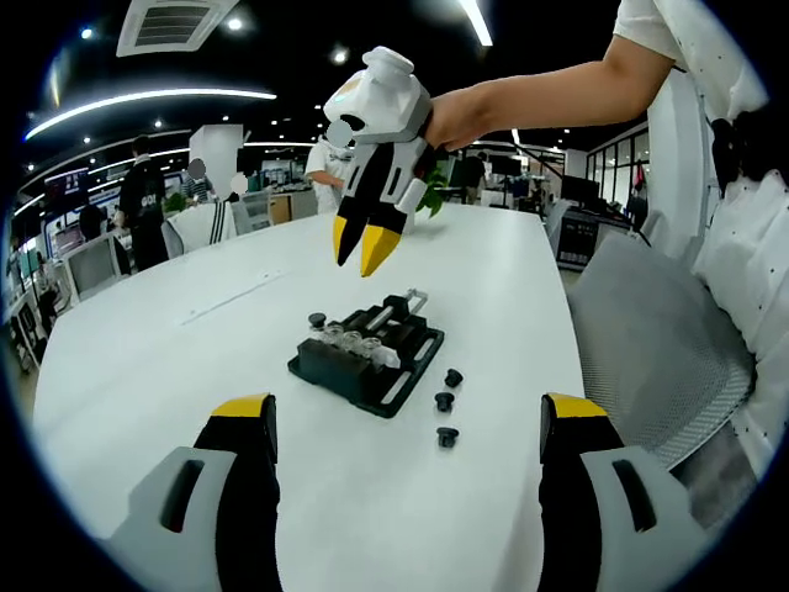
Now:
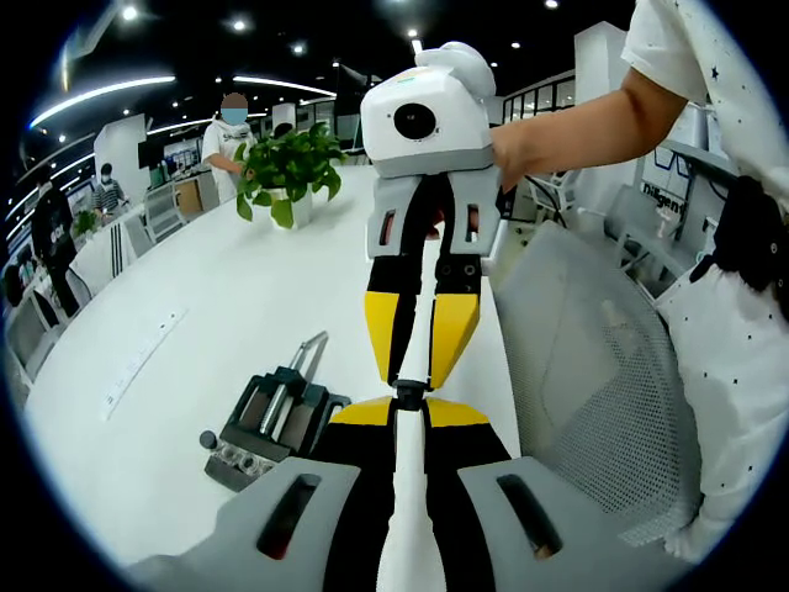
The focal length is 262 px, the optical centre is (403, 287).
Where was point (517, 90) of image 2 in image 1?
[598, 145]
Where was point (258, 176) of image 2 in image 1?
hidden
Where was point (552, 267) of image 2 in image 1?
[612, 261]
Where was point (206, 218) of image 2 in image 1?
[309, 220]
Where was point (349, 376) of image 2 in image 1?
[445, 322]
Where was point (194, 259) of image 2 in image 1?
[300, 242]
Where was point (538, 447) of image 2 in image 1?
[599, 396]
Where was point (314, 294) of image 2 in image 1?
[417, 274]
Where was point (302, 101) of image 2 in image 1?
hidden
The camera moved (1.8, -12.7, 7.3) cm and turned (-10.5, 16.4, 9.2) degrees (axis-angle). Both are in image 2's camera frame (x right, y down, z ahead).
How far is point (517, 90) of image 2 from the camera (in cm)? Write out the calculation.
Same point in image 1: (598, 145)
Lens distortion: too large to triangulate
Depth by eye ≈ 454.7 cm
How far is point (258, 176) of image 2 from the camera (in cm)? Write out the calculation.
Same point in image 1: hidden, so can't triangulate
Depth by eye ≈ 56.7 cm
